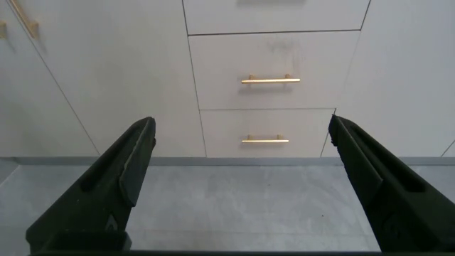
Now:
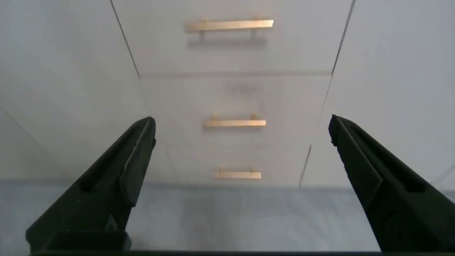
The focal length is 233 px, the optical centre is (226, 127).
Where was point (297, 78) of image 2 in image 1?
[329, 35]
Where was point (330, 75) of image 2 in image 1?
[359, 31]
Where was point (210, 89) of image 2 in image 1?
[251, 47]
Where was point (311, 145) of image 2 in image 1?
[335, 108]
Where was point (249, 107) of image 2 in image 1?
[284, 66]
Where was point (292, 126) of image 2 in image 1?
[320, 87]
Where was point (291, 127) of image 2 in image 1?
[319, 88]
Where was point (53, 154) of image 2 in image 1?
[89, 123]
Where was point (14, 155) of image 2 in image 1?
[50, 125]
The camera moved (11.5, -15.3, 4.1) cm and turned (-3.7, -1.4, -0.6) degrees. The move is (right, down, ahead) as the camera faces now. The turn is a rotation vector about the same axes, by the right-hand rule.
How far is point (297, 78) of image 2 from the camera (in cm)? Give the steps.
In image 1: (329, 35)
Lens distortion: small
With the camera's turn undone = (329, 35) rotated by (3.7, 1.4, 0.6) degrees = (340, 17)
Shift in y = 17 - 78 = -61 px
Pixels from centre = 17 - 127 = -110 px
Depth = (focal length * move down - pixels from centre * move ahead) / shift = (233 * (-15.3) - (-110) * 4.1) / (-61) = (-3564.9 - (-451)) / (-61) = -3113.9 / (-61) = 51.0 cm
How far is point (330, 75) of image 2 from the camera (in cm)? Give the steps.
In image 1: (359, 31)
Lens distortion: small
With the camera's turn undone = (359, 31) rotated by (3.7, 1.4, 0.6) degrees = (372, 13)
Shift in y = 13 - 75 = -62 px
Pixels from centre = 13 - 127 = -114 px
Depth = (focal length * move down - pixels from centre * move ahead) / shift = (233 * (-15.3) - (-114) * 4.1) / (-62) = (-3564.9 - (-467.4)) / (-62) = -3097.5 / (-62) = 50.0 cm
